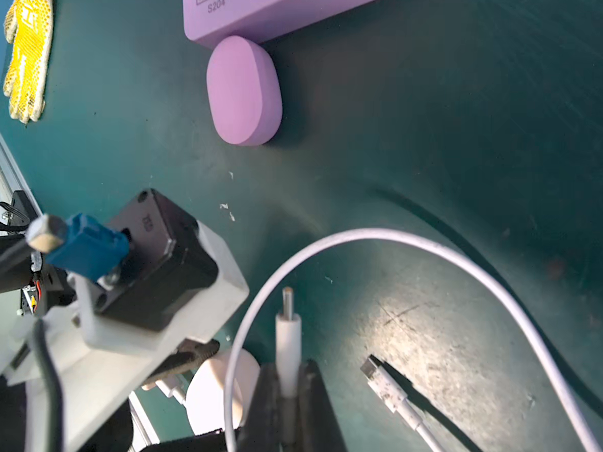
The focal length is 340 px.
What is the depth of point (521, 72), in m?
0.14
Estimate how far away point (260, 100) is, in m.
0.19
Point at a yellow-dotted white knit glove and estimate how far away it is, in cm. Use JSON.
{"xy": [28, 25], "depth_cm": 43.5}
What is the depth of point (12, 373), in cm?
11.7
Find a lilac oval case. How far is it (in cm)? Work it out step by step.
Pixel: (242, 80)
Edges: (208, 95), (279, 85)
Size in the image = √((279 - 208)² + (95 - 85)²) = 72 px
Physical size ≈ 4.5 cm
Distance = focal length × physical size / size in the image = 340 × 4.5 / 72 = 21.2 cm
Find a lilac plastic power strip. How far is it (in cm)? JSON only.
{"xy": [226, 5], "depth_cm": 19.5}
